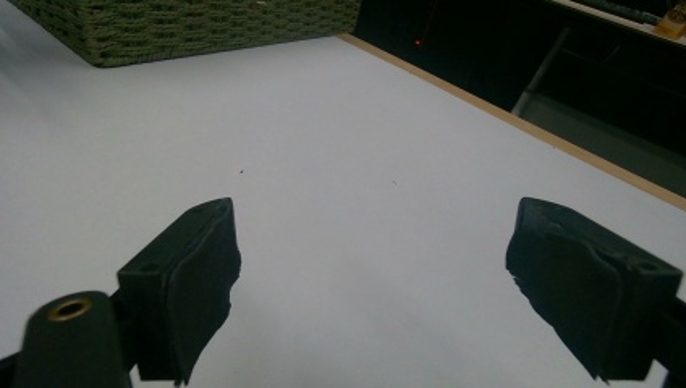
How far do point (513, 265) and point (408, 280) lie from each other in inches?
4.32

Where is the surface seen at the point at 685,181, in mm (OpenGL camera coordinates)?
(1382, 53, -1405)

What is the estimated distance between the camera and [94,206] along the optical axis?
18.5cm

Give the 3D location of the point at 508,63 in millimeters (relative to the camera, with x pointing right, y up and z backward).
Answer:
(736, 577, -1536)

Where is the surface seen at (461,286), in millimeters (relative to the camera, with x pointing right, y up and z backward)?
(70, -54, -204)

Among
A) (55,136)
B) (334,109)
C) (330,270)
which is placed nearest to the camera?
(330,270)

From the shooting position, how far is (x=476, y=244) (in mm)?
235

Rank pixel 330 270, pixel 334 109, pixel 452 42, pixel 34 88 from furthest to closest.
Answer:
pixel 452 42
pixel 334 109
pixel 34 88
pixel 330 270

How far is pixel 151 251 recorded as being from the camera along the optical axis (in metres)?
0.069

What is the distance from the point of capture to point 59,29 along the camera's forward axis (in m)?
0.303

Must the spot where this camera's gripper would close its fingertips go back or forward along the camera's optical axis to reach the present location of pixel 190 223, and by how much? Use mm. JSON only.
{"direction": "back", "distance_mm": 33}

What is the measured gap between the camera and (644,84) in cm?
139.0

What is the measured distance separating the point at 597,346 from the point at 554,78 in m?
1.752

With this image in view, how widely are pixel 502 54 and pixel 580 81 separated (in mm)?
339

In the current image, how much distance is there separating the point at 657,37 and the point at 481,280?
1.074 metres

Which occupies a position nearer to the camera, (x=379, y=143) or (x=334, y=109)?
(x=379, y=143)

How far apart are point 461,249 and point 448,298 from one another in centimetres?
4.3

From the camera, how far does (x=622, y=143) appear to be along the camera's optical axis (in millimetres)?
1491

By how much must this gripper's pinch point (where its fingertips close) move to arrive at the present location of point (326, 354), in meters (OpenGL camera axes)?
(-0.016, -0.063, -0.043)

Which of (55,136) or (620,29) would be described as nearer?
(55,136)

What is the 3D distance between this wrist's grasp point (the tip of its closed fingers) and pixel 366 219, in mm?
117

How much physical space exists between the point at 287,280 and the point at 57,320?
125mm

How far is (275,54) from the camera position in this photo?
402 mm

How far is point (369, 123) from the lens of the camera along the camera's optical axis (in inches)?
12.93

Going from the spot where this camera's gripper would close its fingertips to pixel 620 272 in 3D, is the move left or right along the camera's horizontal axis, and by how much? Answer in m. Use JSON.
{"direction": "right", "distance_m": 0.042}

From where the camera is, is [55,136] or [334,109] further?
[334,109]

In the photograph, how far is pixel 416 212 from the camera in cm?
24.5
